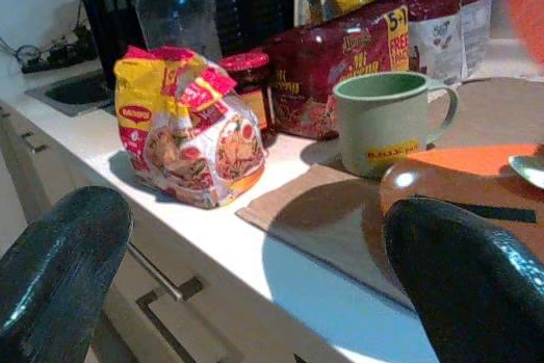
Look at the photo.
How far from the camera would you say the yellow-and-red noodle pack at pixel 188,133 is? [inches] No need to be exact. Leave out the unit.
14
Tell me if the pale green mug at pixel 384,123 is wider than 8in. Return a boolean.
False
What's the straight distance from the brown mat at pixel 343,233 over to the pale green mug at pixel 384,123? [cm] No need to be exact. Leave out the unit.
11
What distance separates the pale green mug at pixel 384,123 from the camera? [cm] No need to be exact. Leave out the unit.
36
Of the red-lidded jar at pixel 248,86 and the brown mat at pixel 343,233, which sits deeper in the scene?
red-lidded jar
